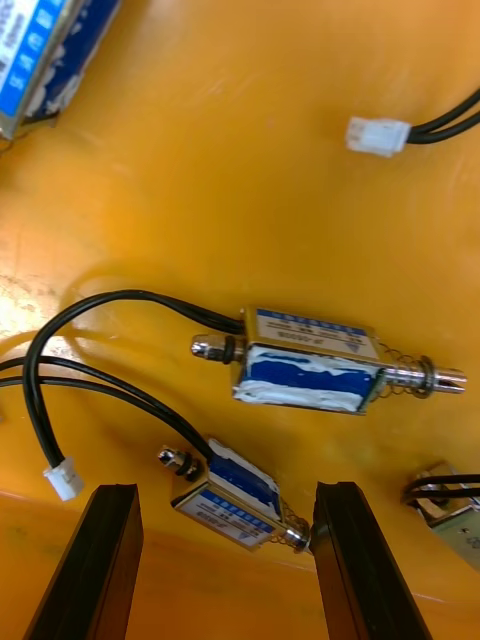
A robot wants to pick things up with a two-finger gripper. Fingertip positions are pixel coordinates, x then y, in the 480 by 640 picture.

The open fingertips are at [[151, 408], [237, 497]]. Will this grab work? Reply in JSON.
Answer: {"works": false, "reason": "too_narrow"}

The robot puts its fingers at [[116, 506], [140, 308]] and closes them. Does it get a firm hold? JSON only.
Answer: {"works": false, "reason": "slips"}

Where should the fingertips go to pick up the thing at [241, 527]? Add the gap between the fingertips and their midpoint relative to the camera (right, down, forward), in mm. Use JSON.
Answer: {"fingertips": [[130, 476], [255, 424]], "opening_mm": 38, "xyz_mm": [-10, 37, 102]}

